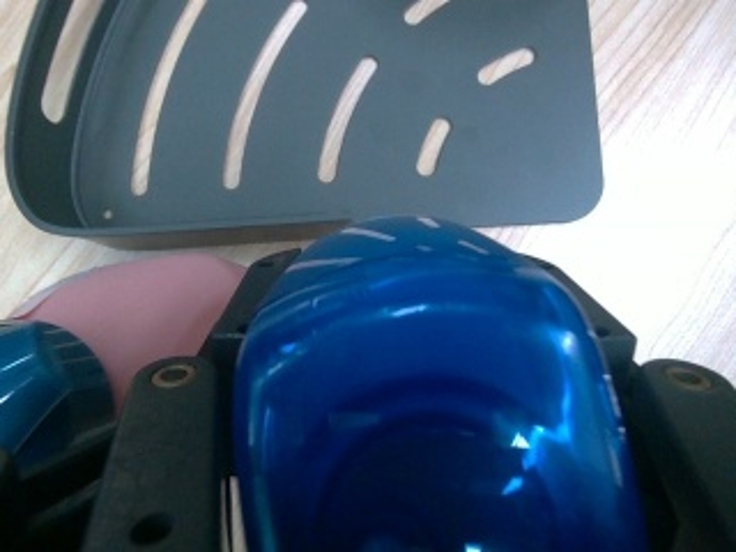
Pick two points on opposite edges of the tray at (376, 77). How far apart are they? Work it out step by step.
Real span ≈ 22.5 cm
Opposite edges: (10, 124), (596, 124)
Apparent span = 596 - 10 = 586 px
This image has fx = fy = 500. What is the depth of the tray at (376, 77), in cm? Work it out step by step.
Depth = focal length * real span / apparent span = 500 * 22.5 / 586 = 19.2 cm
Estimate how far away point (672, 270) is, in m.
0.20
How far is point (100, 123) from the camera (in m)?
0.22
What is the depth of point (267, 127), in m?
0.21
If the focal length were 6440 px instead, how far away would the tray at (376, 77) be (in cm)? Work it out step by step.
Depth = focal length * real span / apparent span = 6440 * 22.5 / 586 = 247.3 cm
